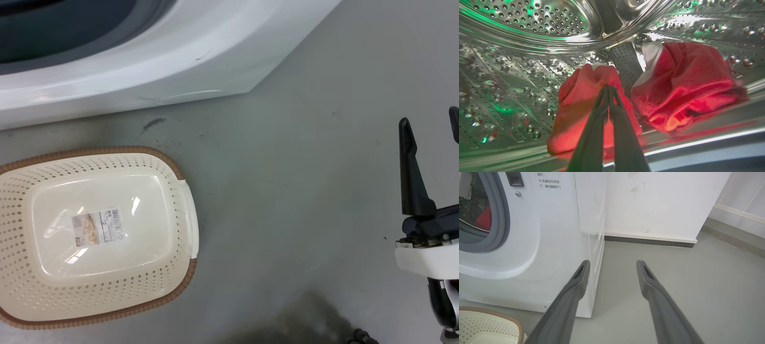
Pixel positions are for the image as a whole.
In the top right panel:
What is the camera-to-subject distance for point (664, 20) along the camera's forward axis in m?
0.30

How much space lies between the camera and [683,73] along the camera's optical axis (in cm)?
16.4

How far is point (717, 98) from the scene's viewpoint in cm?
13.5

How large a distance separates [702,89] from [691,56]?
6.0cm

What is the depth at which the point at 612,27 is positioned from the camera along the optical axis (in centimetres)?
33.5

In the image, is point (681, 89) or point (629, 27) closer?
point (681, 89)

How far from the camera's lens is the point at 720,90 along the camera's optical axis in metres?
0.13

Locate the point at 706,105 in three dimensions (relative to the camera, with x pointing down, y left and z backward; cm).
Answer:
(2.8, -11.5, -14.0)

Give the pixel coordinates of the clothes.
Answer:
[578,104]

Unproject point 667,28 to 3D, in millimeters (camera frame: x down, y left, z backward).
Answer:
(-140, -145, -300)

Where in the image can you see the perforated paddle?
[626, 62]

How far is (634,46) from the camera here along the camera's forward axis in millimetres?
312

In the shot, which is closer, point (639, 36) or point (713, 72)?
point (713, 72)

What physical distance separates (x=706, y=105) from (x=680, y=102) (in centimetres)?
3.1

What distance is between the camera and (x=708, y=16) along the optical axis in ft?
0.81

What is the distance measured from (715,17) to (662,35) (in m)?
0.11

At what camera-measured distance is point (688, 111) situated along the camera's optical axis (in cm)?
14.6
